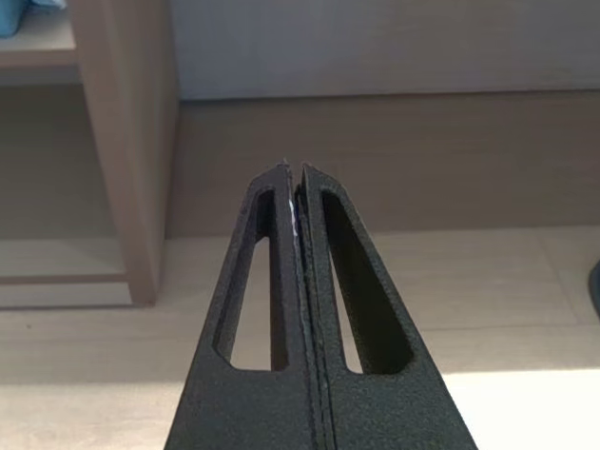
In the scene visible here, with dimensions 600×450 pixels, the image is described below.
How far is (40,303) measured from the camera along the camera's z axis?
0.885 metres

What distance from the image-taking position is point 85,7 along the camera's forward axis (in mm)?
580

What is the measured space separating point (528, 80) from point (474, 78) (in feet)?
0.364

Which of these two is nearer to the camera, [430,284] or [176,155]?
[430,284]

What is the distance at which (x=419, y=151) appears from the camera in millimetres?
1179

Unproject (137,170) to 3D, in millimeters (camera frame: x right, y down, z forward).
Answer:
(-201, -68, 749)

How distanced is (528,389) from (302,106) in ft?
2.258

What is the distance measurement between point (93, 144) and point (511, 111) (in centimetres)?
81.4

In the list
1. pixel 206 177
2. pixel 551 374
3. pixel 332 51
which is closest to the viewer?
pixel 551 374

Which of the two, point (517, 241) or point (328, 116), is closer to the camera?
point (517, 241)

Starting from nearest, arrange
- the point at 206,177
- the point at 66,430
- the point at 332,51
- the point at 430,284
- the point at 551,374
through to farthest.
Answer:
1. the point at 66,430
2. the point at 551,374
3. the point at 430,284
4. the point at 206,177
5. the point at 332,51

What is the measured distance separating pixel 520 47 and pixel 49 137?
0.915 m

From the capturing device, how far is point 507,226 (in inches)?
41.57

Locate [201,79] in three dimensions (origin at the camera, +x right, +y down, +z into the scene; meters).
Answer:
(-0.200, -0.297, 1.235)

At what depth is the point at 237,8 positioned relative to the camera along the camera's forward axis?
1139mm

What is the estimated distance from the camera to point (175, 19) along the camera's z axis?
1143 millimetres

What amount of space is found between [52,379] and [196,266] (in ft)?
0.892

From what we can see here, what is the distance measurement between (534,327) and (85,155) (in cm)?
75.3

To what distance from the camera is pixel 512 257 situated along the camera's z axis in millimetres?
1011

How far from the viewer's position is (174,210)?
1.052 m

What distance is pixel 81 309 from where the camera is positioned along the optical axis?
35.49 inches

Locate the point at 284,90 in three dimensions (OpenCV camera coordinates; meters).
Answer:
(-0.032, -0.279, 1.273)

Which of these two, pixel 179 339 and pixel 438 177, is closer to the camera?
pixel 179 339
